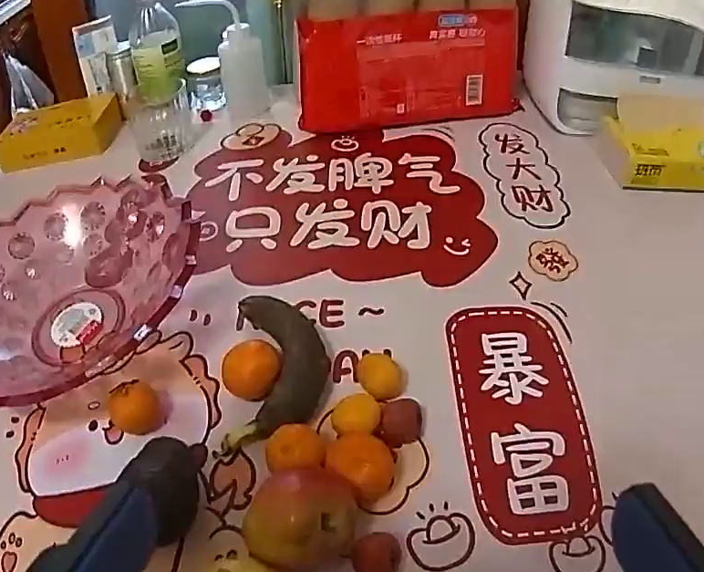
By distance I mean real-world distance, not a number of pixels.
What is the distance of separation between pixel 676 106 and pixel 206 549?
0.680 m

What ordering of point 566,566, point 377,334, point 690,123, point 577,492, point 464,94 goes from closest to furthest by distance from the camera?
point 566,566 < point 577,492 < point 377,334 < point 690,123 < point 464,94

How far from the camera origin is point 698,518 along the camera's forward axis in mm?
318

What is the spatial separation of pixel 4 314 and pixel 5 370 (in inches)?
3.13

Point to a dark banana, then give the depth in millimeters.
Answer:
(296,365), 402 millimeters

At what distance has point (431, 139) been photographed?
0.679 meters

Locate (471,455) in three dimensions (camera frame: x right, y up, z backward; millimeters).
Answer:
(83, -119, -373)

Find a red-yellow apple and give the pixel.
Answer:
(301, 520)

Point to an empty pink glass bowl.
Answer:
(64,306)

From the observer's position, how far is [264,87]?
0.729 metres

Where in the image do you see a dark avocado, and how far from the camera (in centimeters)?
[173, 483], 31.9 centimeters

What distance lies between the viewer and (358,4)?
0.588 metres

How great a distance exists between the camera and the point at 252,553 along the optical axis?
296 mm

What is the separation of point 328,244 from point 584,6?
40.5 centimetres

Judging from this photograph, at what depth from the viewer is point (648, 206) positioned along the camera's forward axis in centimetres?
57.3

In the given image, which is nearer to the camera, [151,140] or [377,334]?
[377,334]

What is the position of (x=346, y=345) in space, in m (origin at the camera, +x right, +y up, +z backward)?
(-0.004, -0.048, -0.450)

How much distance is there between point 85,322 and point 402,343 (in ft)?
0.950

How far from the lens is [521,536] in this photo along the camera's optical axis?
326 mm

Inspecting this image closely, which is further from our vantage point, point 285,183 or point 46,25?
point 46,25

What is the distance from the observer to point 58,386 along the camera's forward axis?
34.5cm
